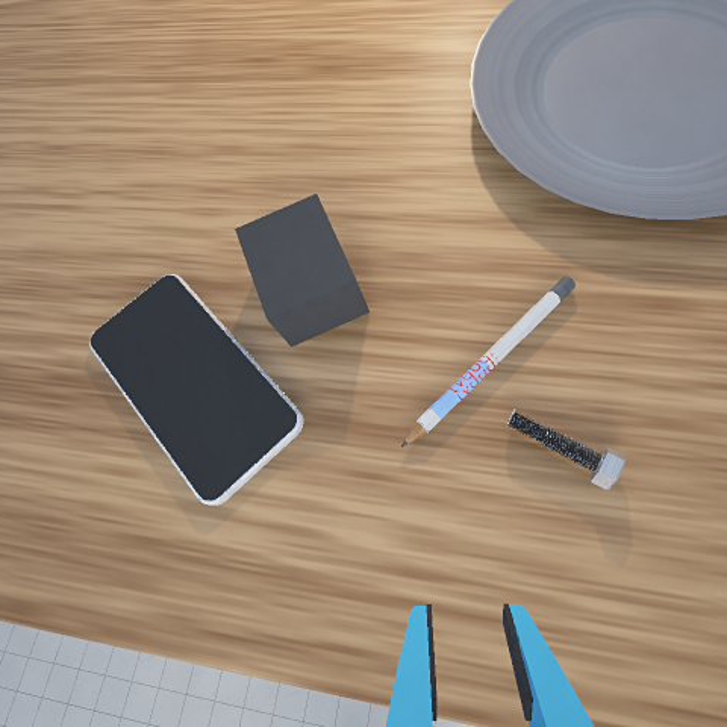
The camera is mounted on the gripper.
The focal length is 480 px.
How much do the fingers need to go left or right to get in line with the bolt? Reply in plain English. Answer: The side offset from the fingertips to the bolt works out to 7.9 centimetres right.
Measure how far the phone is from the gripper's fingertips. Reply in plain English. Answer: From the fingertips, the distance to the phone comes to 26.2 centimetres.
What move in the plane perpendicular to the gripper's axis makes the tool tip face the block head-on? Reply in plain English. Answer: Relative to where the gripper currently aims, the block lies 7.6 centimetres left and 4.0 centimetres up.
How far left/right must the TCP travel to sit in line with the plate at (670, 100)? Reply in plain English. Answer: The arm's lateral step to align the jaws with the plate is 17.7 centimetres right.
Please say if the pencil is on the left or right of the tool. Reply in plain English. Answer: In this image, the pencil sits on the gripper's right.
